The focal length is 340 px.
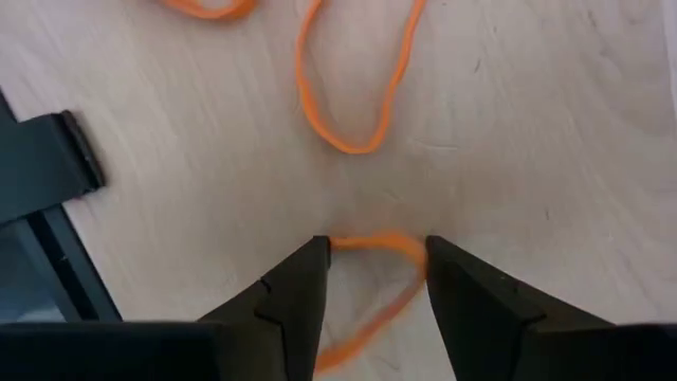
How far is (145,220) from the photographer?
105 millimetres

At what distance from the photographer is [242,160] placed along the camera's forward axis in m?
0.100

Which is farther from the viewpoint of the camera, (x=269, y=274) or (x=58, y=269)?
(x=58, y=269)

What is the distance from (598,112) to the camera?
0.097 m

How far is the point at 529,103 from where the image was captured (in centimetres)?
9.6

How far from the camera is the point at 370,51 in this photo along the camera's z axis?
93mm

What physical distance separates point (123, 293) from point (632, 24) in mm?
169

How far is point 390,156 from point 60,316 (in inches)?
4.62

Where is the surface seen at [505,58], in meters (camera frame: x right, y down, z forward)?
(0.045, -0.037, 0.093)

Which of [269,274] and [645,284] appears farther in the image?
[645,284]

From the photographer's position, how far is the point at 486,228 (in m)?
0.106

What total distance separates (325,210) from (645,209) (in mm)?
99

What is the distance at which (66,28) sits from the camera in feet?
0.297

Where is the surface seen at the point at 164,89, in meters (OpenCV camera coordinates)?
(-0.049, -0.029, 0.095)

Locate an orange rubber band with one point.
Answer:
[370, 246]

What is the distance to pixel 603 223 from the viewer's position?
0.347ft

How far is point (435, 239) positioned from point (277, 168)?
5.1cm
